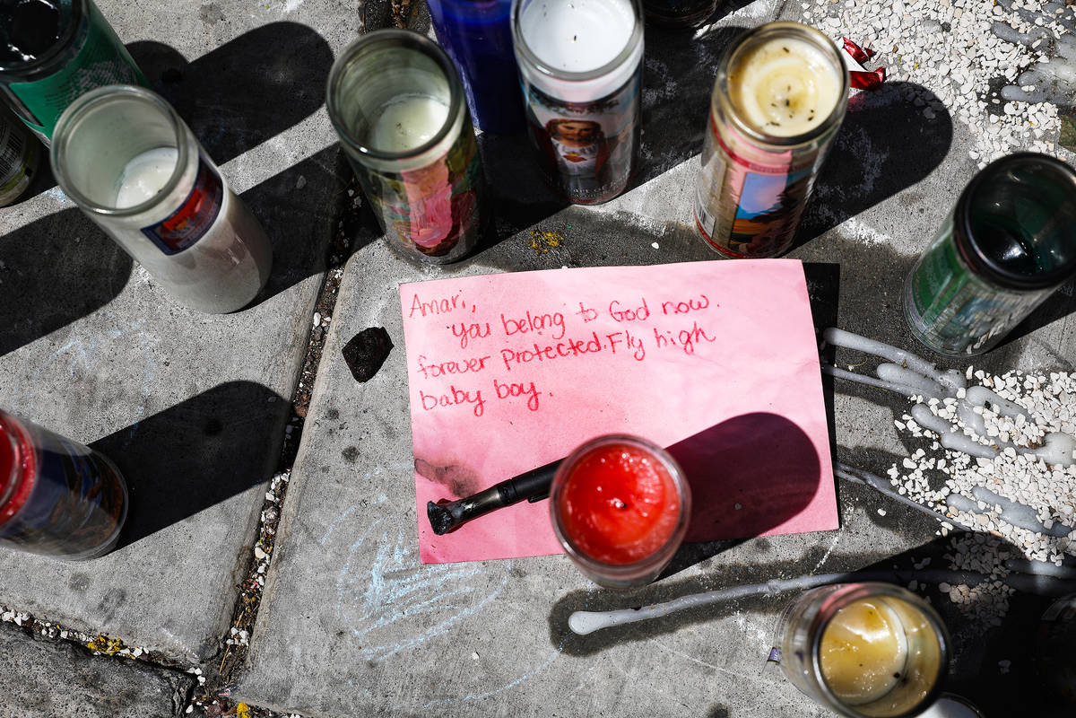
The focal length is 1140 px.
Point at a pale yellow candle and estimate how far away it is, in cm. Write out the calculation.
Position in the image: (784, 86)
Endpoints: (728, 85), (840, 87)
Size in pixels = sqrt((840 - 728)**2 + (87 - 85)**2) = 112 px
Real size ~ 5.0 cm
Distance = focal length * real size / size in pixels = 1140 * 5.0 / 112 = 50.9 cm
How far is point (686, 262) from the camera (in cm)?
59.5
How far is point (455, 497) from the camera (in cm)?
57.4
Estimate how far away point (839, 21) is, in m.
0.610
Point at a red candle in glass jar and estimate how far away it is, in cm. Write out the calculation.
Position in the image: (620, 509)
Endpoints: (612, 435), (628, 587)
Size in pixels = sqrt((628 - 612)**2 + (587 - 435)**2) = 153 px
Real size ~ 6.9 cm
Distance = focal length * real size / size in pixels = 1140 * 6.9 / 153 = 51.4 cm
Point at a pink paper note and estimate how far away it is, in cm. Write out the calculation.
Position in the image: (619, 379)
Endpoints: (412, 392), (819, 392)
Size in pixels = 819 - 412 = 407 px
Real size ~ 20.7 cm
Distance = focal length * real size / size in pixels = 1140 * 20.7 / 407 = 58.0 cm
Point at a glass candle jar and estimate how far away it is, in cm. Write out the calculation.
Position in the image: (410, 142)
Endpoints: (371, 32), (451, 260)
Size in pixels = sqrt((451 - 371)**2 + (260 - 32)**2) = 242 px
Real size ~ 11.2 cm
Distance = focal length * real size / size in pixels = 1140 * 11.2 / 242 = 52.8 cm
